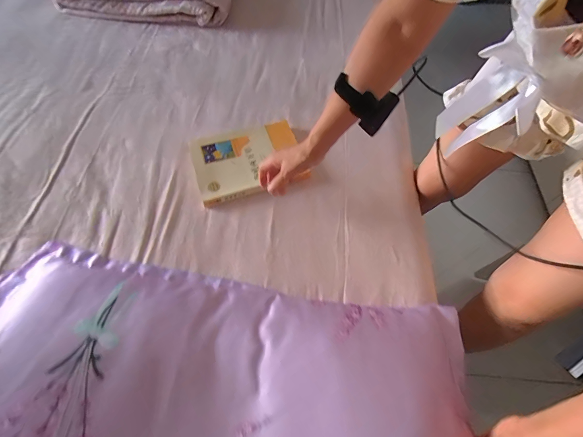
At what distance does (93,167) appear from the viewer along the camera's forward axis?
661mm

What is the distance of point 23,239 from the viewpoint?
572 mm

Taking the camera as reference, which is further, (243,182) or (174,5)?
(174,5)

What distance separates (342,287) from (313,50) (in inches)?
27.60

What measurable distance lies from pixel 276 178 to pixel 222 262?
0.19 m

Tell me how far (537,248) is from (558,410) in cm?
27.7

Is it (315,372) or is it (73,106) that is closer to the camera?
(315,372)

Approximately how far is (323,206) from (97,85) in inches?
26.16

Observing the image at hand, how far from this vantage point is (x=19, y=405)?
344 millimetres

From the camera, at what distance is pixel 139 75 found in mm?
805

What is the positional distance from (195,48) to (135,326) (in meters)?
0.80

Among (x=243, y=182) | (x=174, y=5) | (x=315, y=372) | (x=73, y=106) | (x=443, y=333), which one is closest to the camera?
(x=315, y=372)

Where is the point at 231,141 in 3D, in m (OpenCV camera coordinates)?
(-0.136, -0.174, 0.675)

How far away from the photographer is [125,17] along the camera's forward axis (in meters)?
0.87

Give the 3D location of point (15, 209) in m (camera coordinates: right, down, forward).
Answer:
(-0.556, -0.017, 0.601)

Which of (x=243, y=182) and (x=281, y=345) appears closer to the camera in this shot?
(x=281, y=345)

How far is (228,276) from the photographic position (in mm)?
542

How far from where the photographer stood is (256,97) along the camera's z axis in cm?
78.0

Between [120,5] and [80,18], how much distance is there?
4.82 inches

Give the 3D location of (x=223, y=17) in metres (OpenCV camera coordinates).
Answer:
(-0.211, -0.626, 0.928)

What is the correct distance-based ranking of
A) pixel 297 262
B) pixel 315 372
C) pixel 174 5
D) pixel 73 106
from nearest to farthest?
pixel 315 372, pixel 297 262, pixel 73 106, pixel 174 5

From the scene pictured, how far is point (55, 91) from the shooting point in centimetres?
76.9

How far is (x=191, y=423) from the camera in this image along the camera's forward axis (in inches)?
14.19
